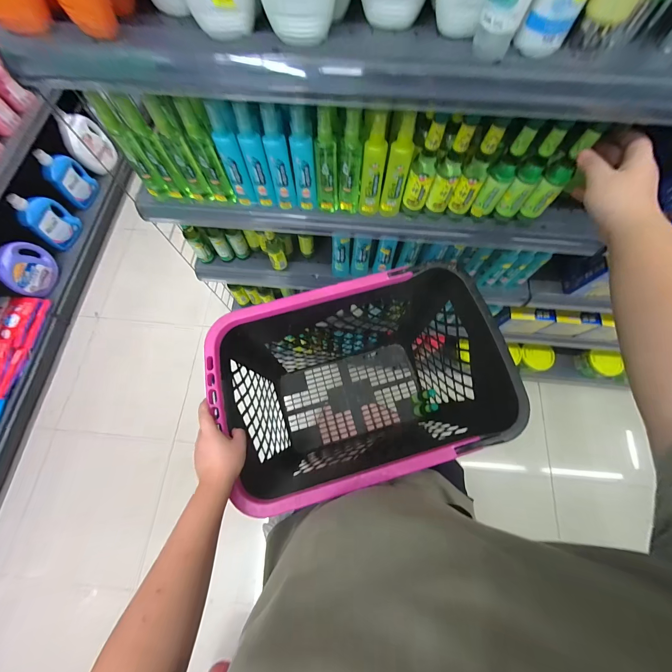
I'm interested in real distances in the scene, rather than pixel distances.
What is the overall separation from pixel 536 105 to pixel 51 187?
6.911ft

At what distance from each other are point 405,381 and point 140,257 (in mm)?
1770

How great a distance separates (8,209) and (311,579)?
2011 mm

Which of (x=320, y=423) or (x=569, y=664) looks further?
(x=320, y=423)

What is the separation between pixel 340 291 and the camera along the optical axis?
0.61m

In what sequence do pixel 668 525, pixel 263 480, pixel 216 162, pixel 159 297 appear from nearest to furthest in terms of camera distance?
pixel 668 525
pixel 216 162
pixel 263 480
pixel 159 297

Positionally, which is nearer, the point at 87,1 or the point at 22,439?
the point at 87,1

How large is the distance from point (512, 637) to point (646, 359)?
0.949 ft

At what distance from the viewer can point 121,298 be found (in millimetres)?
1719

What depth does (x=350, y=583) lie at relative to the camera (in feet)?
0.86

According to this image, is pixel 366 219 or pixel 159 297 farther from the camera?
pixel 159 297

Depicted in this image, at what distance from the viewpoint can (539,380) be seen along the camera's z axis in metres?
1.43

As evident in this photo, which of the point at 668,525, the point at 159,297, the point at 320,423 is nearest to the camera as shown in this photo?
the point at 668,525

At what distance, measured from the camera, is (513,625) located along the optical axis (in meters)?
0.18

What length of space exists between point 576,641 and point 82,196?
2341mm

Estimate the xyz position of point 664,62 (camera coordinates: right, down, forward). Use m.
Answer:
(0.357, -0.297, 0.311)

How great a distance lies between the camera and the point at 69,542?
4.570 ft

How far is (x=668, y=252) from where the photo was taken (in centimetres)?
30.3

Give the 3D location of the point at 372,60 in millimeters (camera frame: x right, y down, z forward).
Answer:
(44, -330, 342)

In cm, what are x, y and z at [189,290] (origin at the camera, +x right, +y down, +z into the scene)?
(-105.6, -32.9, 206.4)

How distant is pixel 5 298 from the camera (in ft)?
4.69

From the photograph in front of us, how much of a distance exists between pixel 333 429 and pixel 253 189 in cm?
72.4

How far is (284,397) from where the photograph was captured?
951mm
